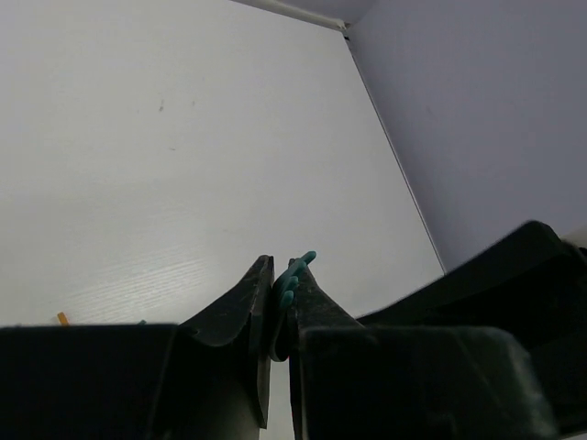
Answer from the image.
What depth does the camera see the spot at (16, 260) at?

Close to 10.8 inches.

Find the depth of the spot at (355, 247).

Roughly 21.1 inches.

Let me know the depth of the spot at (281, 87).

Roughly 21.4 inches from the viewpoint.

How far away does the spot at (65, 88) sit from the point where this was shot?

Depth: 13.4 inches.

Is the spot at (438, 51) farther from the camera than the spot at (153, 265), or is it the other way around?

The more distant is the spot at (438, 51).

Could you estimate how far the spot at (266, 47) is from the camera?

Approximately 21.8 inches.

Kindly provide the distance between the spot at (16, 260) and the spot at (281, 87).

Best guess: 16.0 inches.

